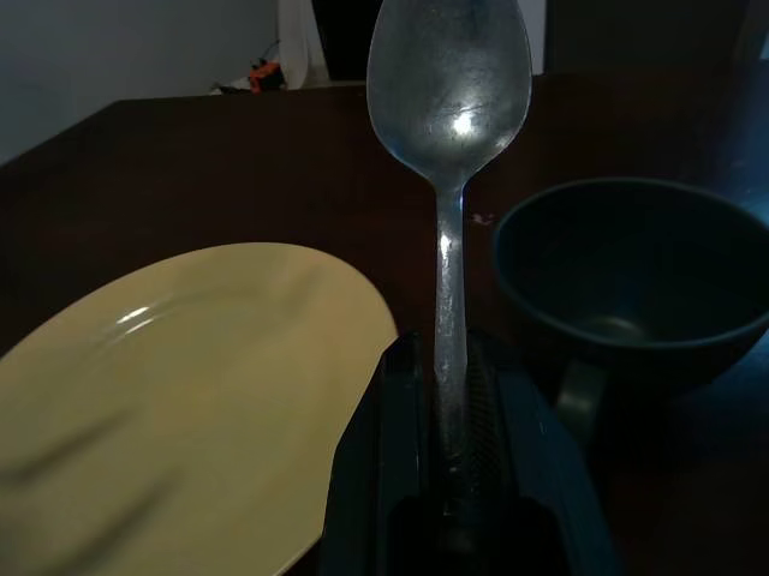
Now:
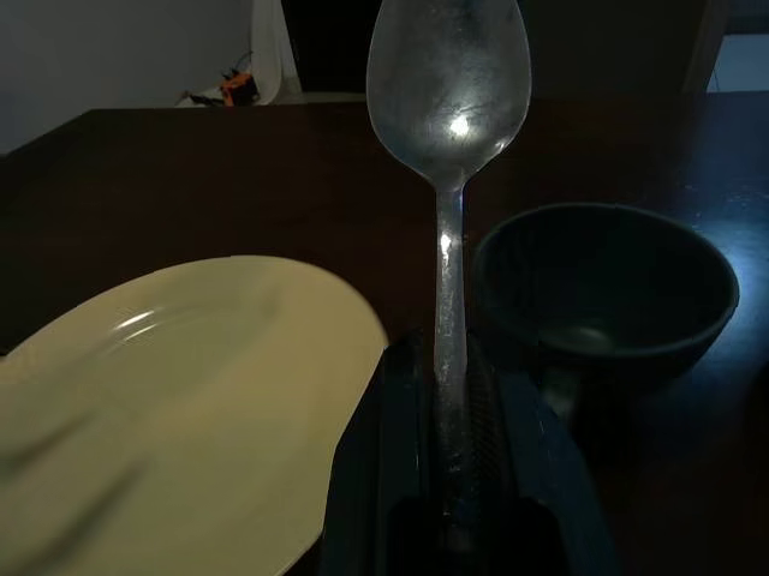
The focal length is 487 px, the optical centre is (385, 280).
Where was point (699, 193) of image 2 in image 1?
[748, 171]
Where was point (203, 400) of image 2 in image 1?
[218, 386]
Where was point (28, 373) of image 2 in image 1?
[48, 357]
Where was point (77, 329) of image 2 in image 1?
[97, 314]
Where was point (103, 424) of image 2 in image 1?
[120, 408]
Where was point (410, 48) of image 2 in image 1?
moved
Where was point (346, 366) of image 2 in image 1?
[364, 352]
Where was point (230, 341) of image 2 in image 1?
[246, 326]
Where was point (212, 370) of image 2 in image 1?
[228, 355]
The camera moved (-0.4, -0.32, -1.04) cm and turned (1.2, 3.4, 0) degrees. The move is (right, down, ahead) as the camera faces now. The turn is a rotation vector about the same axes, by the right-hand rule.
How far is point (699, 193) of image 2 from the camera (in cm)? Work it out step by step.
Same point in image 1: (748, 171)
Lens distortion: small
Corrected for the turn = (748, 171) rotated by (-1.2, -3.4, 0) degrees = (703, 186)
Parallax in y = 186 - 193 = -7 px, too small to triangulate
Estimated depth ≈ 32.7 cm
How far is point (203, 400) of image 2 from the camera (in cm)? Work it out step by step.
Same point in image 1: (218, 386)
Lens distortion: small
Corrected for the turn = (218, 386) rotated by (-1.2, -3.4, 0) degrees = (184, 399)
Parallax in x = 184 - 203 = -19 px
Pixels from centre = 184 - 385 = -201 px
Depth = (focal length × move right - pixels from centre × move ahead) / parallax = (487 × (-0.4) - (-201) × (-1.04)) / (-19) = (-194.8 - 209.04) / (-19) = -403.84 / (-19) = 21.3 cm
